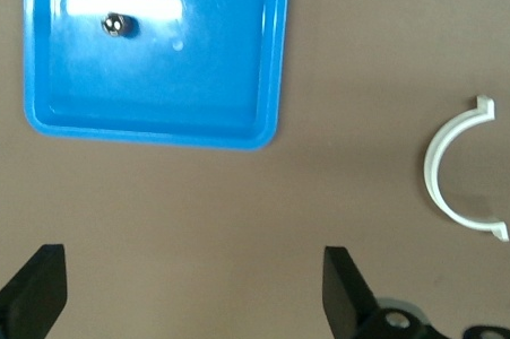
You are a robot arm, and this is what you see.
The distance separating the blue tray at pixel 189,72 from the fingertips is 43.8 cm.
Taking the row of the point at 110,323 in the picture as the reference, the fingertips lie above it.
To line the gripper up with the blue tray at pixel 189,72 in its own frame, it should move 3.4 cm to the left and 6.8 cm up.
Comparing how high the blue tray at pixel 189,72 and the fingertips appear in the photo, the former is higher.
